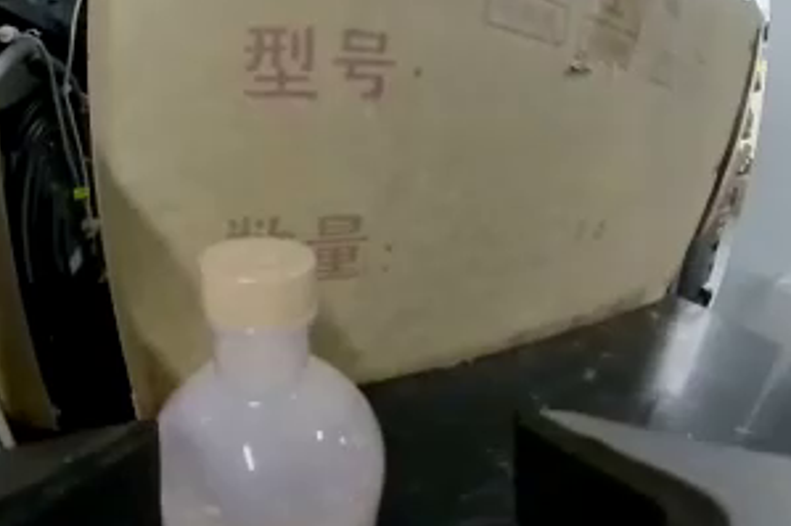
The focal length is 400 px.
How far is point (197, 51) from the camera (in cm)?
12.7
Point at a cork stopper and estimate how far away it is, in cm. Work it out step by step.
Position in the image: (257, 284)
Edge pixels: (202, 284), (313, 284)
Span in pixels = 313 − 202 = 111 px
Actual span ≈ 2.8 cm
Distance = focal length × actual span ÷ span in pixels = 400 × 2.8 ÷ 111 = 10.1 cm
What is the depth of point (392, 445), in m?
0.17
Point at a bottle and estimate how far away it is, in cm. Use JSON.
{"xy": [271, 440], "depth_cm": 7.8}
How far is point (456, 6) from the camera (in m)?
0.15
